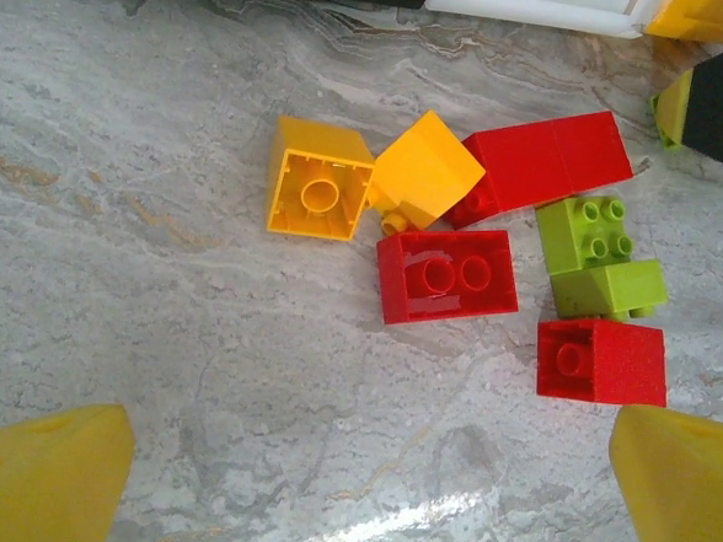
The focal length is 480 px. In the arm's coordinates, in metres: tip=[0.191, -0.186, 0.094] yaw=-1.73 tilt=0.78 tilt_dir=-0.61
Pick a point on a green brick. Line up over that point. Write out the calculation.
Green brick: pixel (583, 232)
Where the gripper would land: (278, 404)
Offset right in the picture: about 0.125 m
Offset up in the picture: about 0.069 m
Picture right, in the arm's axes = (cos(yaw), sin(yaw)) = (cos(-1.73), sin(-1.73)) = (-0.159, -0.987)
Picture up, in the arm's axes = (-sin(yaw), cos(yaw)) = (0.987, -0.159)
Move = offset right * picture right + offset up * picture up = 0.125 * (-0.159, -0.987) + 0.069 * (0.987, -0.159) = (0.048, -0.134) m
Goal = tip + move = (0.191, -0.186) + (0.048, -0.134) = (0.239, -0.320) m
Length of the move = sqrt(0.048^2 + (-0.134)^2) = 0.142 m
Lined up to begin with (within 0.02 m)? 0.142 >= 0.02, so no
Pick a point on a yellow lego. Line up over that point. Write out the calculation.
Yellow lego: pixel (321, 171)
Where the gripper would land: (278, 404)
Offset right in the picture: about 0.006 m
Offset up in the picture: about 0.077 m
Picture right, in the arm's axes = (cos(yaw), sin(yaw)) = (cos(-1.73), sin(-1.73)) = (-0.159, -0.987)
Picture up, in the arm's axes = (-sin(yaw), cos(yaw)) = (0.987, -0.159)
Move = offset right * picture right + offset up * picture up = 0.006 * (-0.159, -0.987) + 0.077 * (0.987, -0.159) = (0.075, -0.018) m
Goal = tip + move = (0.191, -0.186) + (0.075, -0.018) = (0.266, -0.204) m
Length of the move = sqrt(0.075^2 + (-0.018)^2) = 0.077 m
Lined up to begin with (within 0.02 m)? 0.077 >= 0.02, so no
